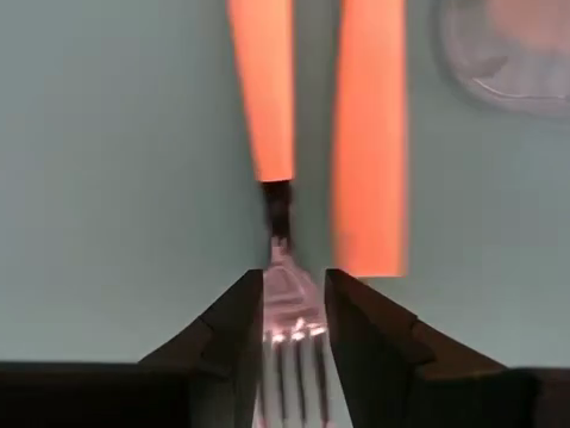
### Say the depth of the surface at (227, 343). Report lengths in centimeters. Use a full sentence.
The range from the camera to the surface at (227, 343) is 6.3cm.

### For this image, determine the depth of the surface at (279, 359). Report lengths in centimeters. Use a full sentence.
From the lens, the surface at (279, 359) is about 12.5cm away.

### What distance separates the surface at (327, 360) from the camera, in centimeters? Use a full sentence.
The surface at (327, 360) appears at a camera distance of 12.7cm.

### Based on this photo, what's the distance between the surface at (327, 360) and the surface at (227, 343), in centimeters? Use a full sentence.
The 3D distance between the surface at (327, 360) and the surface at (227, 343) comes to 7.3cm.

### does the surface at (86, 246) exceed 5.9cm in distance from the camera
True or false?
True

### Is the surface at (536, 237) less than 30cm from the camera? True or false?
True

